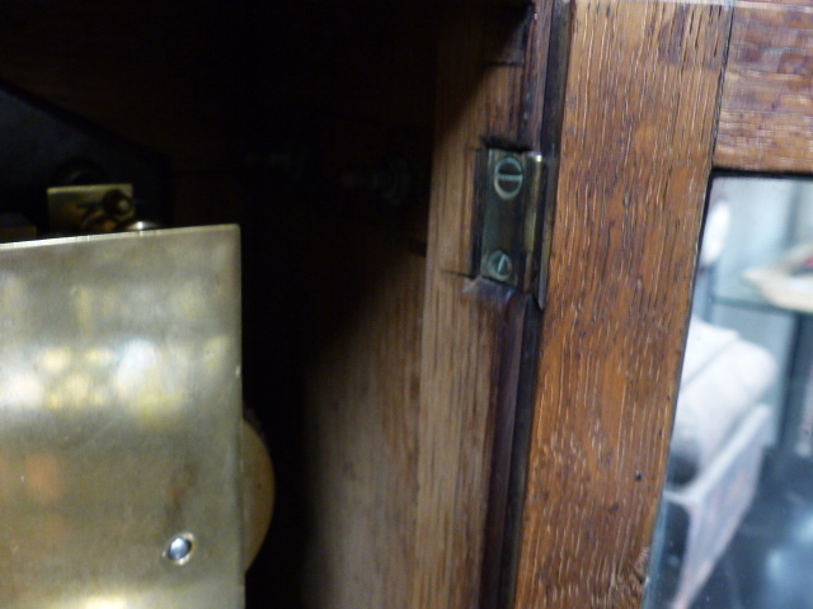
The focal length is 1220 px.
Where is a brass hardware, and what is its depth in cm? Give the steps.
Position in the image: (510, 217)
Edges: (510, 284), (512, 152)
Size in the image = √((512 - 510)² + (284 - 152)²) = 132 px
Physical size ≈ 2.9 cm
Distance = focal length × physical size / size in the image = 1220 × 2.9 / 132 = 26.8 cm
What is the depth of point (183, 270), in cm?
28.0
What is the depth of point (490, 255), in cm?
27.3
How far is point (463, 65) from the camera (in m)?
0.27
